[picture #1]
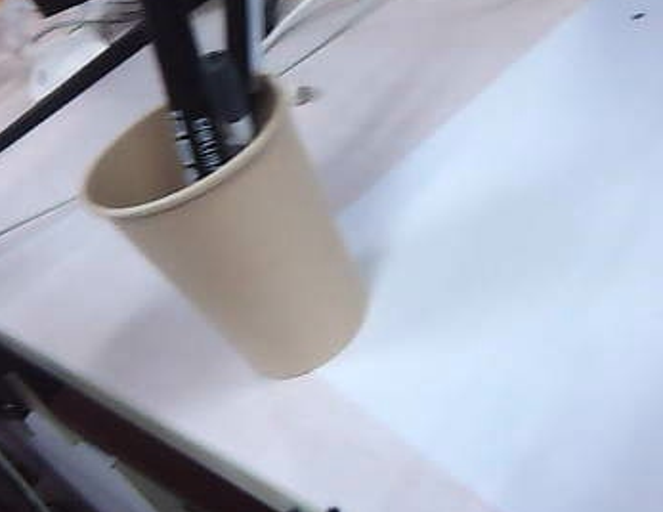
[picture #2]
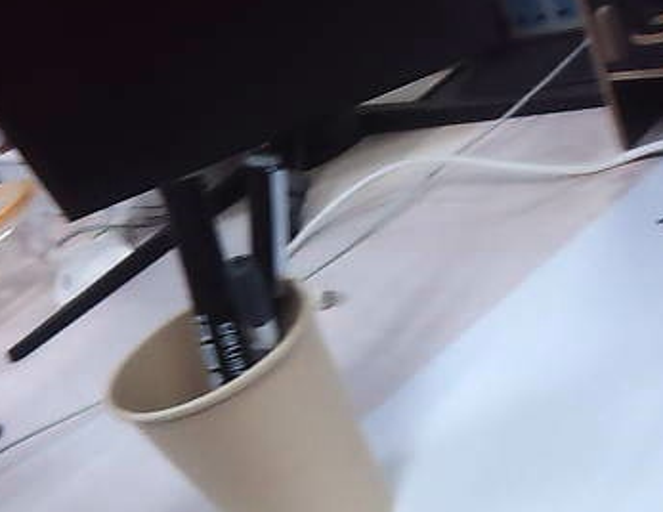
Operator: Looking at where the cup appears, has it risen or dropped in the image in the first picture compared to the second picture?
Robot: risen
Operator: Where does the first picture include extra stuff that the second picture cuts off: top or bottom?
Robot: bottom
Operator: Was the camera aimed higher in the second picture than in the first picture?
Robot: yes
